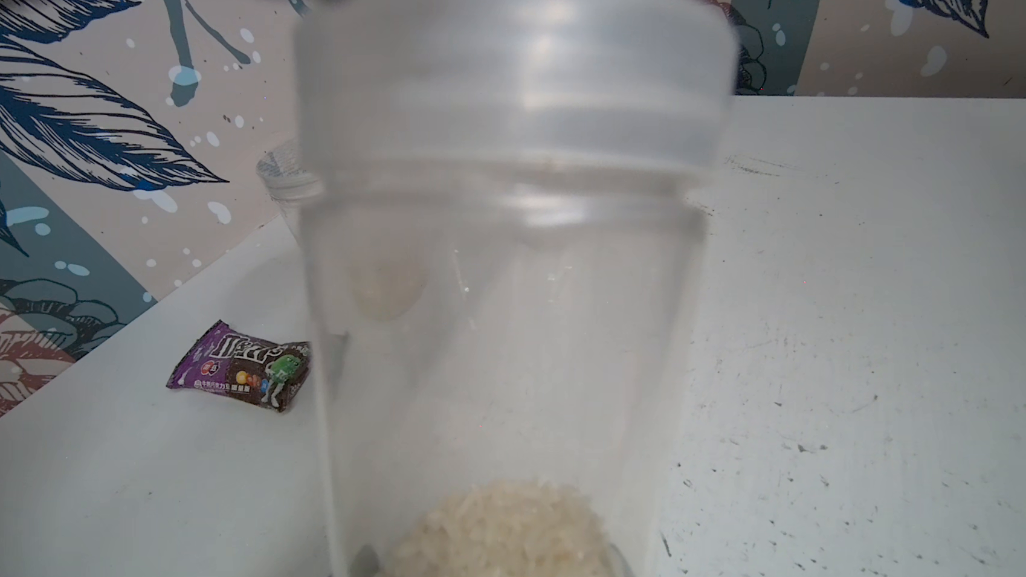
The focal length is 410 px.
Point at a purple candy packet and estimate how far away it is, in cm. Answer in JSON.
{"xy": [235, 365], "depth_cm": 30.1}
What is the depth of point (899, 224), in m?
0.30
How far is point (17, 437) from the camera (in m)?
0.33
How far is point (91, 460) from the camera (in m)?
0.29
